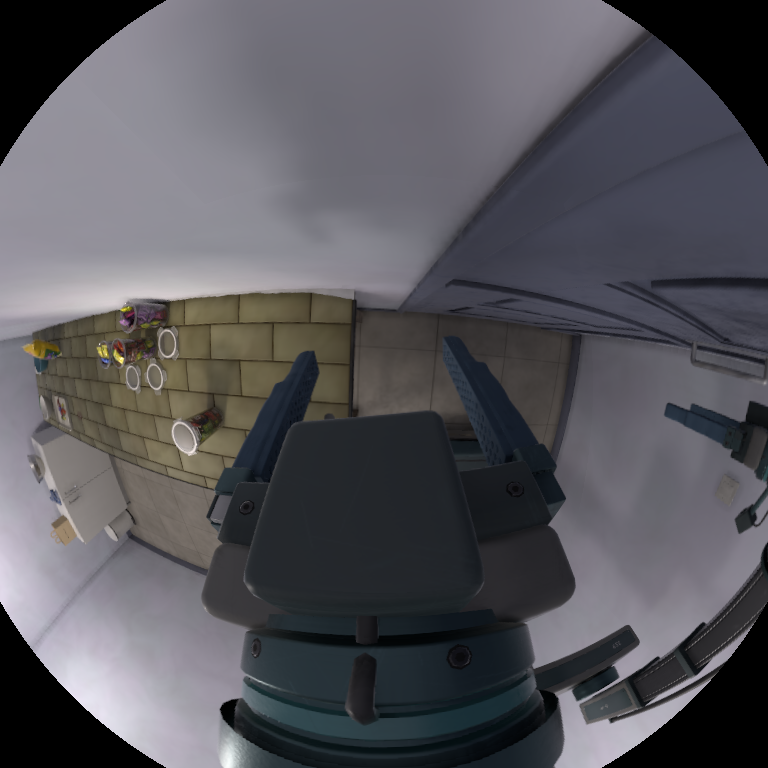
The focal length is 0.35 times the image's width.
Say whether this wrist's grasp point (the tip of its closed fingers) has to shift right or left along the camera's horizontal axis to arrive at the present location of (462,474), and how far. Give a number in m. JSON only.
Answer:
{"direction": "right", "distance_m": 0.022}

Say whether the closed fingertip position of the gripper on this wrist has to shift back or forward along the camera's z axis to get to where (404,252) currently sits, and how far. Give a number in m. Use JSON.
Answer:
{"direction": "forward", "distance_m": 0.091}

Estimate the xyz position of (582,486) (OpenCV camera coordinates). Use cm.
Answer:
(113.4, 58.6, 114.5)

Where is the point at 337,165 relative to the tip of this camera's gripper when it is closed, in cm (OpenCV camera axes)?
(-2.0, -8.7, -7.1)

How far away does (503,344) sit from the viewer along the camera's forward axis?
136.6 cm

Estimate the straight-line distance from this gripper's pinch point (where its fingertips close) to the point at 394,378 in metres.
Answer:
1.246

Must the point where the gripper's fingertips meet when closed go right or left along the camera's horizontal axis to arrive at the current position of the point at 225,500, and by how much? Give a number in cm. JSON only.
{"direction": "left", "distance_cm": 4.7}

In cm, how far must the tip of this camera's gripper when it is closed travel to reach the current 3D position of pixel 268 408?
8.0

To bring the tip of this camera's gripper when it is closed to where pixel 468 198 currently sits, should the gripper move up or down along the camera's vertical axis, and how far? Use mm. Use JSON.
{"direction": "up", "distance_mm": 89}

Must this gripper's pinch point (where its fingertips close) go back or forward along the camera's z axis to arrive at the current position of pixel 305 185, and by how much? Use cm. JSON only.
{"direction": "back", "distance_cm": 5.2}

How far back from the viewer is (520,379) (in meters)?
1.409

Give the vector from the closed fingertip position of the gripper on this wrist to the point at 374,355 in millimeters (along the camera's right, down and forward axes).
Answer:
(-47, -130, 1218)

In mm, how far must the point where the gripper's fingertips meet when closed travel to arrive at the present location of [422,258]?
172

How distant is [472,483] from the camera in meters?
0.059

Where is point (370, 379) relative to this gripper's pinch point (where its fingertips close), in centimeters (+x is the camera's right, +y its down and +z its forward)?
(-6.9, -0.5, 124.6)

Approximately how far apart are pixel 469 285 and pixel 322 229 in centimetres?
25.9

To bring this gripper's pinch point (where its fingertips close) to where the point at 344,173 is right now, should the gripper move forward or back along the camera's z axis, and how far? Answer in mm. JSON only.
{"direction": "back", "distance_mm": 62}

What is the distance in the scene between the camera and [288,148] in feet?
0.257

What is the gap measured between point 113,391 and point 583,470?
229.9 cm

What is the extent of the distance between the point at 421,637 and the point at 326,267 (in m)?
0.391
